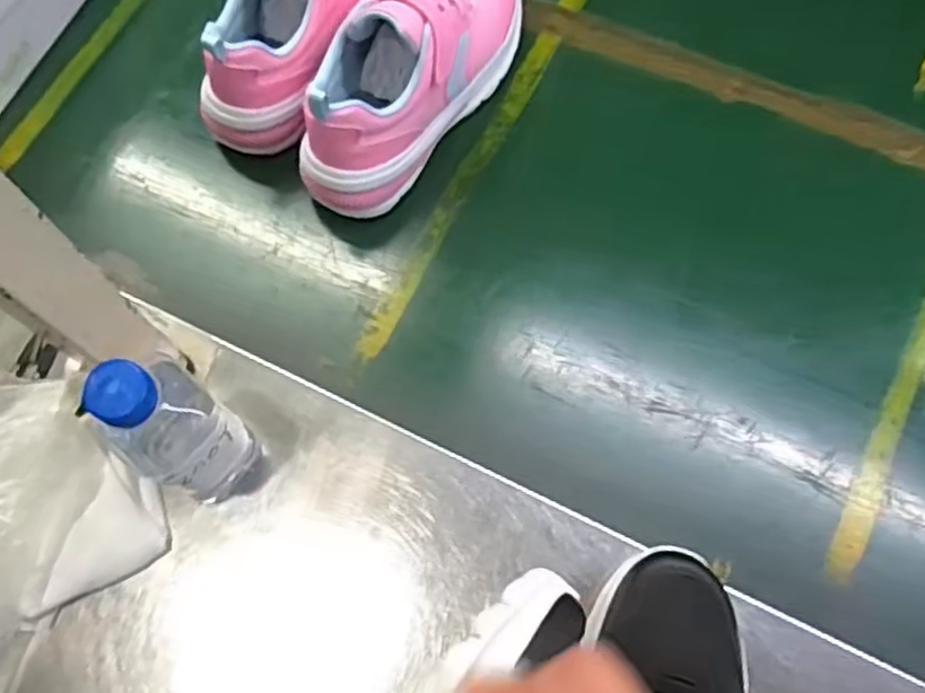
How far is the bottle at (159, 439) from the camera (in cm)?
46.1
